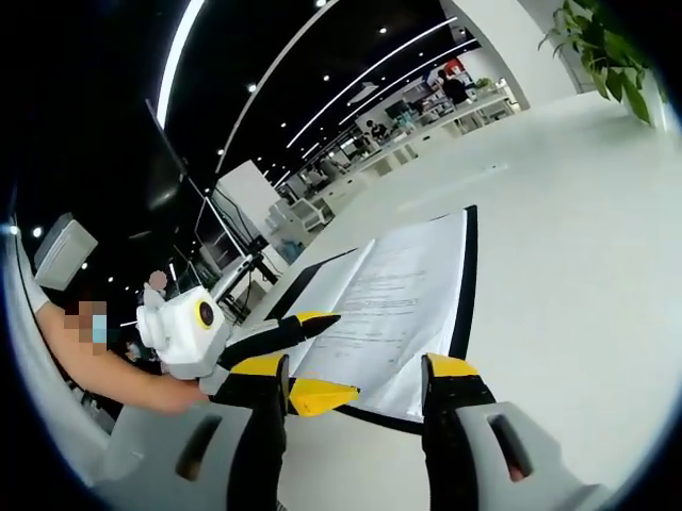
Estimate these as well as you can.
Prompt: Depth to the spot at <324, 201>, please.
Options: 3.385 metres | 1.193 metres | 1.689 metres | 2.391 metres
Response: 3.385 metres

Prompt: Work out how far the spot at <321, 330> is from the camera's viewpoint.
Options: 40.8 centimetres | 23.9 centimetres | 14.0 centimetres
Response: 23.9 centimetres

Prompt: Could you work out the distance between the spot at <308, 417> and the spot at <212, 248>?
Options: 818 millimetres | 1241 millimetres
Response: 818 millimetres

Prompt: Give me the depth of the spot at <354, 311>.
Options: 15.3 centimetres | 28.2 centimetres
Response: 28.2 centimetres

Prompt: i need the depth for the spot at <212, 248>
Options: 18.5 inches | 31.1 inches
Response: 31.1 inches

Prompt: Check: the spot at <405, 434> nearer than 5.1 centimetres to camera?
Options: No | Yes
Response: No

